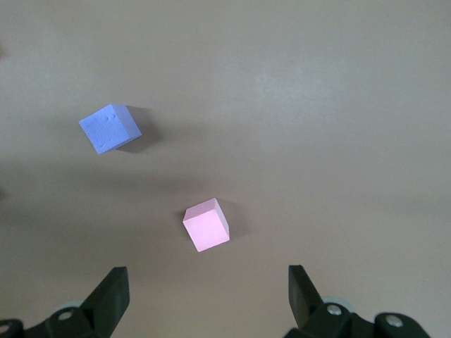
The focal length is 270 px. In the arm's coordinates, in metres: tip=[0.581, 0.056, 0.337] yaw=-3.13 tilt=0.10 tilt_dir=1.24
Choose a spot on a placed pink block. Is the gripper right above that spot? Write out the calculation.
Placed pink block: at (204, 221)
Going straight down, the gripper lands at: (225, 163)
Offset right in the image: about -0.035 m
Offset up in the image: about -0.086 m
Image right, in the arm's axes = (cos(yaw), sin(yaw)) = (cos(-3.13), sin(-3.13)) = (-1.000, -0.012)
Image up, in the arm's axes = (-sin(yaw), cos(yaw)) = (0.012, -1.000)
Move = offset right * image right + offset up * image up = -0.035 * (-1.000, -0.012) + (-0.086) * (0.012, -1.000) = (0.034, 0.086) m
Goal = tip + move = (0.581, 0.056) + (0.034, 0.086) = (0.615, 0.142) m
Distance to move = sqrt(0.034^2 + 0.086^2) = 0.092 m
Lined up (within 0.02 m)? 0.092 >= 0.02, so no
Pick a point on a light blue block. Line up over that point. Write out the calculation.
Light blue block: at (110, 128)
Going straight down, the gripper lands at: (225, 163)
Offset right in the image: about -0.176 m
Offset up in the image: about 0.070 m
Image right, in the arm's axes = (cos(yaw), sin(yaw)) = (cos(-3.13), sin(-3.13)) = (-1.000, -0.012)
Image up, in the arm's axes = (-sin(yaw), cos(yaw)) = (0.012, -1.000)
Move = offset right * image right + offset up * image up = -0.176 * (-1.000, -0.012) + 0.070 * (0.012, -1.000) = (0.177, -0.068) m
Goal = tip + move = (0.581, 0.056) + (0.177, -0.068) = (0.758, -0.012) m
Distance to move = sqrt(0.177^2 + (-0.068)^2) = 0.190 m
Lined up before moving (within 0.02 m)? 0.190 >= 0.02, so no
